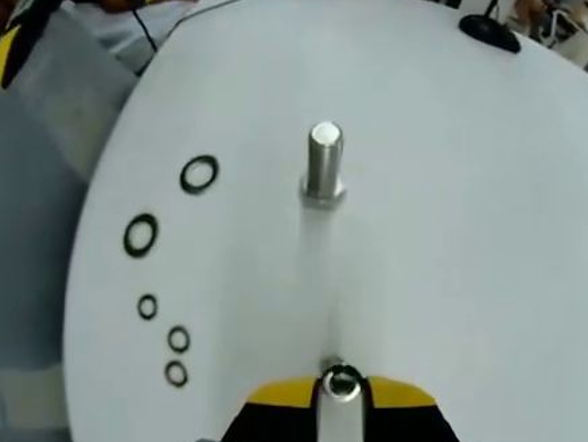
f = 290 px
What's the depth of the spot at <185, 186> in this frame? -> 21.4 cm
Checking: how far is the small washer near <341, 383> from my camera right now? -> 11.1 cm
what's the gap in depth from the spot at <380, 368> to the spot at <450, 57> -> 11.2 cm
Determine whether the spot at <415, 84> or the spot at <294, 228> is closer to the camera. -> The spot at <294, 228>
